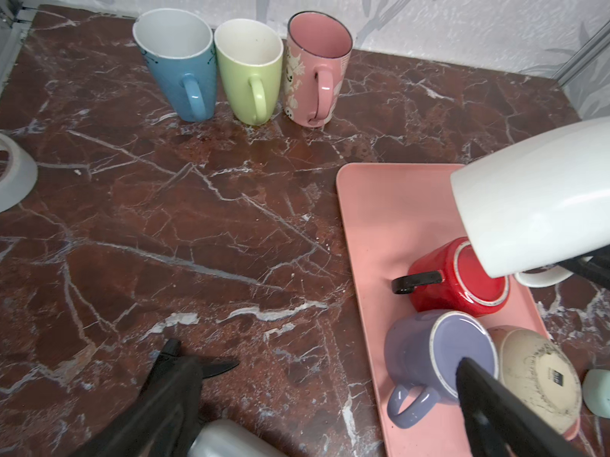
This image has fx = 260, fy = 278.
Query: Someone behind the camera has a finger on the pink mug near column 318, row 39. Should I tell them to slide it right or left to reach the blue mug near column 173, row 37?
Result: left
Query: Shifting the gripper to the camera's right: is that moving closer to the blue mug near column 173, row 37?
Result: no
Query: Which way should the camera pan to bring the handle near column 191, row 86 to the centre of the view, left or right?
Result: left
Query: Seen from the camera, to align the gripper with the green mug near column 250, row 46, should I move the gripper right or left?
Result: left
